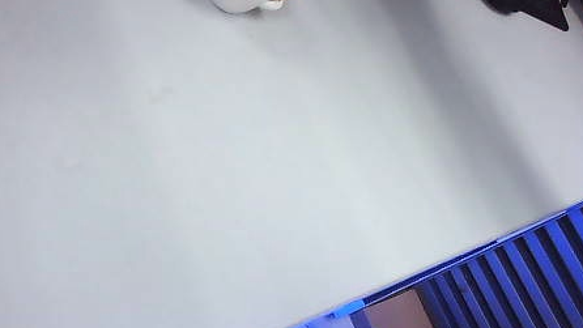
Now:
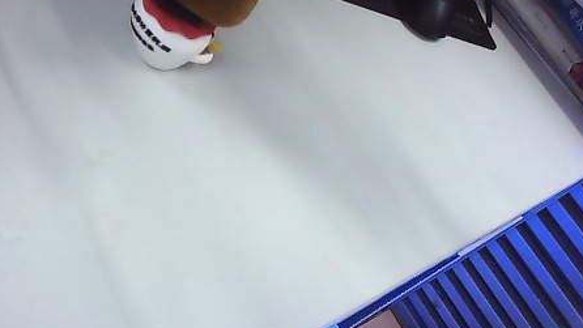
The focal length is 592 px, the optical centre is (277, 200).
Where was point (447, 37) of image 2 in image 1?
[520, 12]
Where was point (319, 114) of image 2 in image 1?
[383, 77]
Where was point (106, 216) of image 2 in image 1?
[165, 155]
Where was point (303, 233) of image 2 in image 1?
[357, 196]
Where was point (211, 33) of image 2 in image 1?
out of view
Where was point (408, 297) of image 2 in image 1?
[435, 279]
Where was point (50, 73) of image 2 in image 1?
[120, 5]
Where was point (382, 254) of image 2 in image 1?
[433, 227]
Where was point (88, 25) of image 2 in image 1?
out of view
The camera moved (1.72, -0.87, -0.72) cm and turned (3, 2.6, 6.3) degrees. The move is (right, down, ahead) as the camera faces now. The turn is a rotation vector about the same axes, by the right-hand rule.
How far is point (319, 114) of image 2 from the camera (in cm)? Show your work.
Match in image 1: (383, 77)
Lens distortion: small
Corrected for the turn = (383, 77) rotated by (-3, -2.6, -6.3) degrees = (342, 100)
Shift in x = 342 - 319 = 23 px
Pixels from centre = 342 - 277 = 65 px
Depth = (focal length · move right - pixels from centre · move ahead) / shift = (592 · 1.72 - 65 · (-0.72)) / 23 = (1018.24 - (-46.8)) / 23 = 1065.04 / 23 = 46.3 cm
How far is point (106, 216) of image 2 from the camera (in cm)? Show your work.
Match in image 1: (165, 155)
Lens distortion: small
Corrected for the turn = (165, 155) rotated by (-3, -2.6, -6.3) degrees = (135, 200)
Shift in x = 135 - 106 = 29 px
Pixels from centre = 135 - 277 = -142 px
Depth = (focal length · move right - pixels from centre · move ahead) / shift = (592 · 1.72 - (-142) · (-0.72)) / 29 = (1018.24 - 102.24) / 29 = 916 / 29 = 31.6 cm
